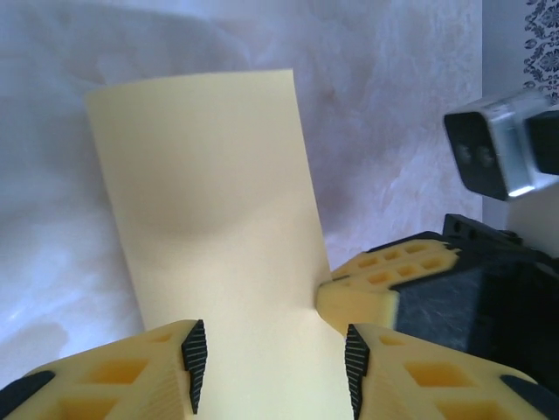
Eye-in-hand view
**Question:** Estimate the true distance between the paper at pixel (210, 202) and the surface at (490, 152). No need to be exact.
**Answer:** 11 cm.

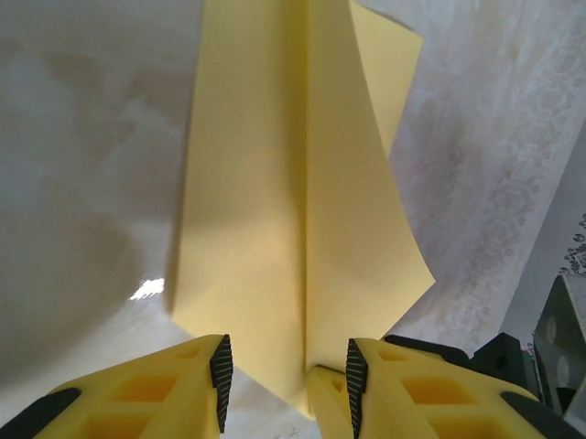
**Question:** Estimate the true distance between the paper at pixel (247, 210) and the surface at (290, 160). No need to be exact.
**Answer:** 2 cm.

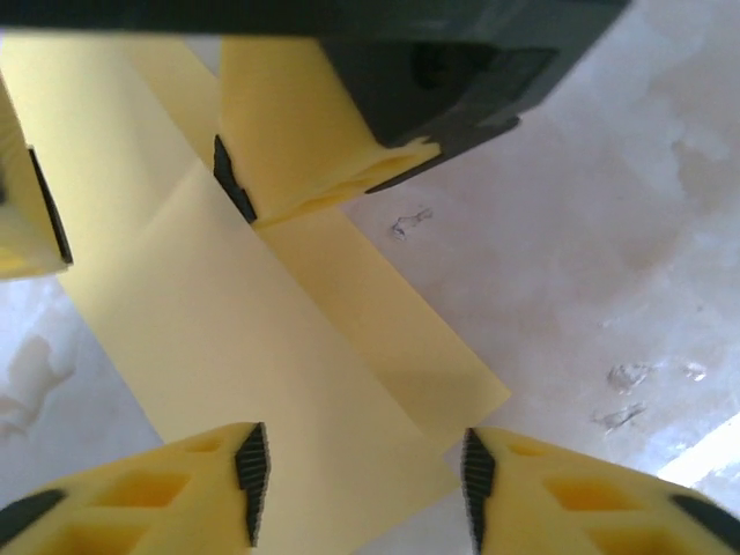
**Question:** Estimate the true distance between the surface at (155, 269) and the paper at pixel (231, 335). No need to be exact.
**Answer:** 4 cm.

